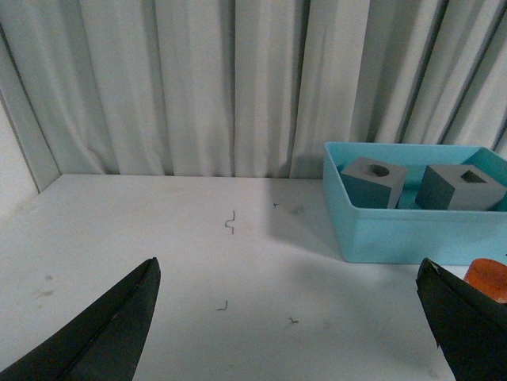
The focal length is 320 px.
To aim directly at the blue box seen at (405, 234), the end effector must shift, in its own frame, down.
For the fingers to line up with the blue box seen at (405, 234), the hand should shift 0.20 m to the right.
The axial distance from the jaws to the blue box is 0.27 m.
